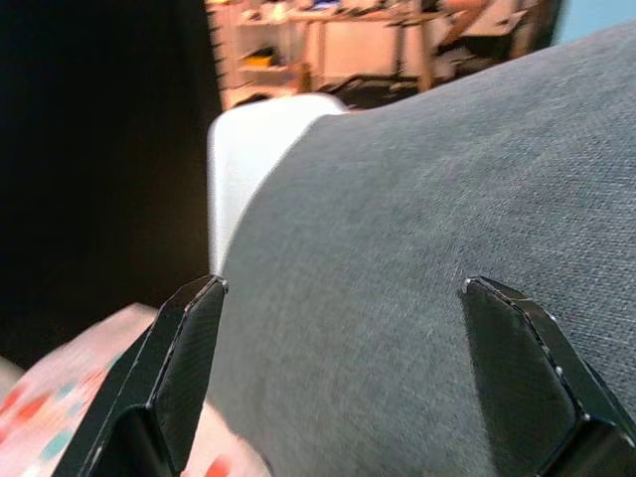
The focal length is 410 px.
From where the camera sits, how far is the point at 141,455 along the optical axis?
0.067 meters

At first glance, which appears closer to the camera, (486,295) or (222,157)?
(486,295)

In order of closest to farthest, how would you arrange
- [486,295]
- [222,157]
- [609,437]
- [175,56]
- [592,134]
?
[609,437] < [486,295] < [592,134] < [222,157] < [175,56]

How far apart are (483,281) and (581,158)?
0.191ft

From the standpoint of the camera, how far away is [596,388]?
0.066 m

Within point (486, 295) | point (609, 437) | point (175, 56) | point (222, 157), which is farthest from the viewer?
point (175, 56)

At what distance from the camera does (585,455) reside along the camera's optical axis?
66 millimetres

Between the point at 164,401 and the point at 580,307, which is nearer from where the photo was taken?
the point at 164,401

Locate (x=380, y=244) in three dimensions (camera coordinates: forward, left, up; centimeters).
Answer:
(18.0, -2.5, -0.3)

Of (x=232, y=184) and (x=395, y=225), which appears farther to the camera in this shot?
(x=232, y=184)

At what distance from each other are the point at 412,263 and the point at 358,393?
0.054 metres

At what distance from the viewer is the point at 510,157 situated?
15.1 centimetres

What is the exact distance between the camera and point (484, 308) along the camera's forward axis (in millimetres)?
97

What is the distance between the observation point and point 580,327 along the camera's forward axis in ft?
0.342

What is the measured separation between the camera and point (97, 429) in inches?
2.45

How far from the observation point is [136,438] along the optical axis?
0.215ft

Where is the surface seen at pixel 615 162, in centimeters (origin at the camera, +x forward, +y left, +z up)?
(11.9, -8.6, 2.3)

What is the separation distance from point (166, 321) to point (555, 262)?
0.105 m

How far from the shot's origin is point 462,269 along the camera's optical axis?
13.9cm

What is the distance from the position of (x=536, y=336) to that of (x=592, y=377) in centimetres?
1.1

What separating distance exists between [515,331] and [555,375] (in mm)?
16

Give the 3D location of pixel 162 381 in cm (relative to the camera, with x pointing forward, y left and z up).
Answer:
(7.1, 2.8, -2.5)
